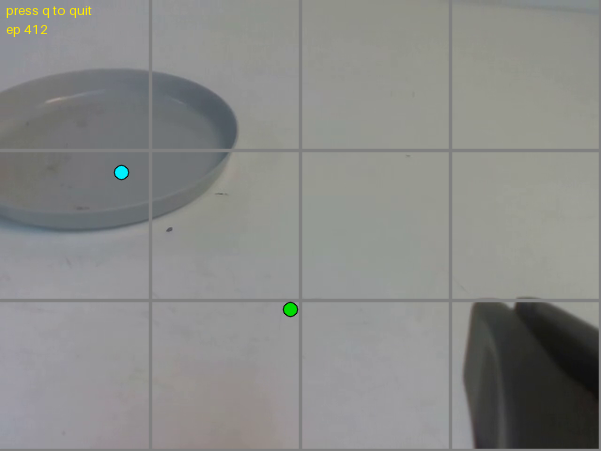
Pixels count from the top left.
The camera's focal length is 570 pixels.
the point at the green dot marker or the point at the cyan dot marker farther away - the point at the cyan dot marker
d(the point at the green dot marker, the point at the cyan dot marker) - 163 millimetres
